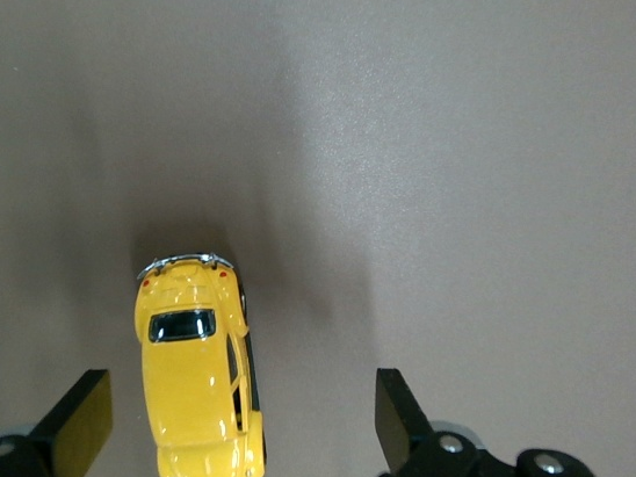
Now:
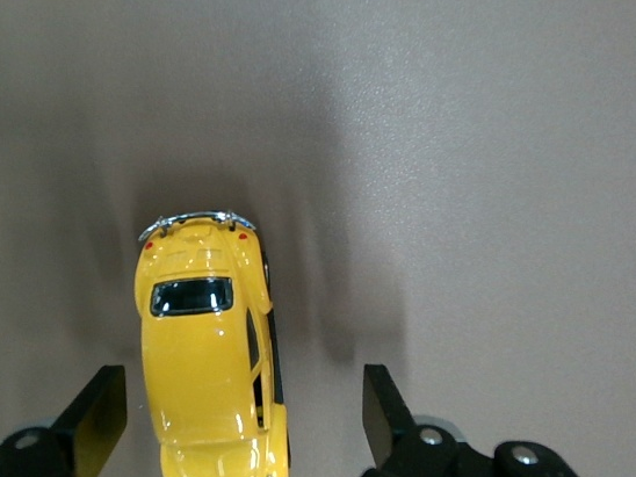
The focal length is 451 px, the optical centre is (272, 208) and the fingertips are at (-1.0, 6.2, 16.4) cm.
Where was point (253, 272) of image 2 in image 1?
[232, 303]
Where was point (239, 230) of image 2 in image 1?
[220, 269]
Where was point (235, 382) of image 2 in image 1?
[218, 395]
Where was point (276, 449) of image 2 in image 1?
[254, 448]
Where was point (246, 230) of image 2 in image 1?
[226, 269]
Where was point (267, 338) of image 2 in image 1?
[244, 356]
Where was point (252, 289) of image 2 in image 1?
[231, 317]
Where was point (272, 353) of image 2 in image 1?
[248, 368]
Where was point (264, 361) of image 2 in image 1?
[241, 376]
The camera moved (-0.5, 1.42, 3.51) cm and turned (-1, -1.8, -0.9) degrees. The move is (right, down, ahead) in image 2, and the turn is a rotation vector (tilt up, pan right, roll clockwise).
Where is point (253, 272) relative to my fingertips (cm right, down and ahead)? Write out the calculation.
Same point in image 1: (232, 303)
Lens distortion: small
Without the rotation = (232, 303) rotated by (1, 1.8, 0.9) degrees = (245, 294)
Disparity in y = 294 - 272 = 22 px
Pixels from centre = 294 - 208 = 86 px
Depth = (focal length * move down - pixels from centre * move ahead) / disparity = (451 * 1.42 - 86 * 3.51) / 22 = (640.42 - 301.86) / 22 = 338.56 / 22 = 15.4 cm
Right of the camera = (x - centre x) * depth / focal length = (253 - 272) * 15.4 / 451 = -0.6 cm
Down from the camera = (y - centre y) * depth / focal length = (272 - 208) * 15.4 / 451 = 2.2 cm
From the fingertips = (right, down, depth) - fingertips = (-0.6, 2.2, 15.4) - (-1.0, 6.2, 16.4) = (0.4, -4.0, -1.0) cm
Would closing now pinch that exact spot? no
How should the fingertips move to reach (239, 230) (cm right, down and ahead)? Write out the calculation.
Same point in image 1: (220, 269)
Lens distortion: small
Without the rotation = (220, 269) rotated by (1, 1.8, 0.9) degrees = (234, 260)
Disparity in y = 260 - 230 = 30 px
Pixels from centre = 260 - 208 = 52 px
Depth = (focal length * move down - pixels from centre * move ahead) / disparity = (451 * 1.42 - 52 * 3.51) / 30 = (640.42 - 182.52) / 30 = 457.9 / 30 = 15.3 cm
Right of the camera = (x - centre x) * depth / focal length = (239 - 272) * 15.3 / 451 = -1.1 cm
Down from the camera = (y - centre y) * depth / focal length = (230 - 208) * 15.3 / 451 = 0.7 cm
From the fingertips = (right, down, depth) - fingertips = (-1.1, 0.7, 15.3) - (-1.0, 6.2, 16.4) = (-0.1, -5.5, -1.1) cm
Would closing now pinch that exact spot? no
